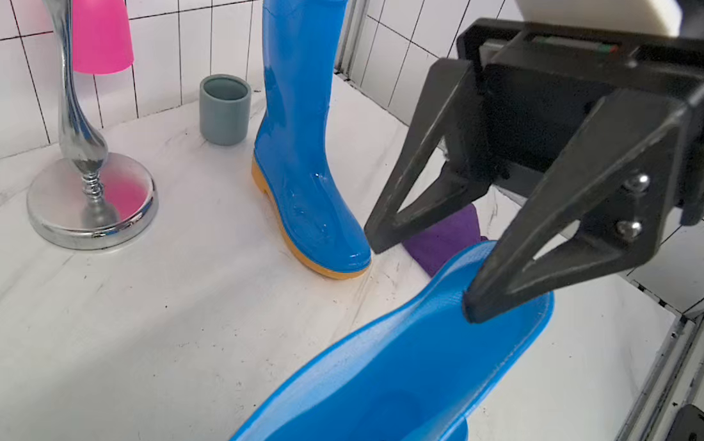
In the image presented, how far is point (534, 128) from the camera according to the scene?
200 millimetres

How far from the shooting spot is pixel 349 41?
34.88 inches

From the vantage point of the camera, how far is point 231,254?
0.489 metres

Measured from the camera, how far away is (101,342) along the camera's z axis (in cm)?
37.0

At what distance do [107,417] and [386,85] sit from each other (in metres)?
0.726

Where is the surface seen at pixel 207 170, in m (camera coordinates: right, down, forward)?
(-0.201, -0.065, 0.572)

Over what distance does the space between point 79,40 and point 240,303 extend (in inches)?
12.32

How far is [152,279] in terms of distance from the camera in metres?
0.432

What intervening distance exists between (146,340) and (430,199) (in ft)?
1.042

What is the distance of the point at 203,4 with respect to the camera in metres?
0.604

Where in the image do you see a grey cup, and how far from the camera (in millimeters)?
(224, 111), 585 millimeters

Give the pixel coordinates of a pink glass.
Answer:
(96, 9)

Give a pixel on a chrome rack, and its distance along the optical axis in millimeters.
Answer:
(73,122), 386 millimeters

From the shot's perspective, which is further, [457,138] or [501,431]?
[501,431]

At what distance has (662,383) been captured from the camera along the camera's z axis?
1.808ft

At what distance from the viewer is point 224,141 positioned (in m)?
0.612

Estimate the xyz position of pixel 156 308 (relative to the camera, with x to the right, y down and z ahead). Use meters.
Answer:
(-0.202, 0.085, 0.412)

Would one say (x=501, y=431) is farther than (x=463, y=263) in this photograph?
Yes

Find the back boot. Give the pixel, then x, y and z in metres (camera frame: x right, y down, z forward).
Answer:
[297, 122], at (-0.064, -0.103, 0.485)

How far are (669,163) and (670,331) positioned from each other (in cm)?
56.8

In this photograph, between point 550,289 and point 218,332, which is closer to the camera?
point 550,289
